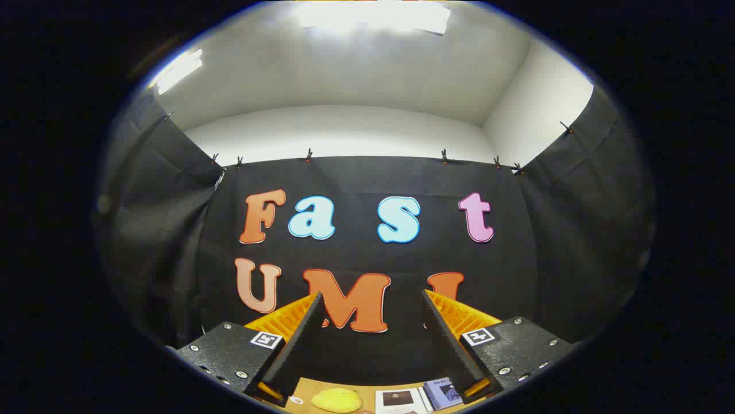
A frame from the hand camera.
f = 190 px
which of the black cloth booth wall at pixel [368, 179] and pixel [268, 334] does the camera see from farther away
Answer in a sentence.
Between the black cloth booth wall at pixel [368, 179] and pixel [268, 334], the more distant from the lens is the black cloth booth wall at pixel [368, 179].
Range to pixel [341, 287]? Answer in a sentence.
Pixel [341, 287] lies at roughly 67.2 cm from the camera.
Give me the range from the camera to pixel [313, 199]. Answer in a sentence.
The distance between the lens and pixel [313, 199] is 84.4 cm.
